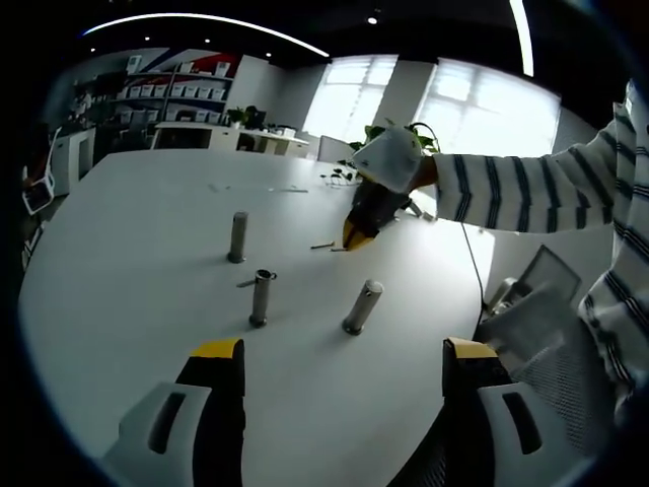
viewer distance to the spot at x=504, y=133	1.60 meters
farther item, the spot at x=382, y=67 vs the spot at x=290, y=424	The spot at x=382, y=67
d(the spot at x=504, y=133, the spot at x=382, y=67)	2.22 meters
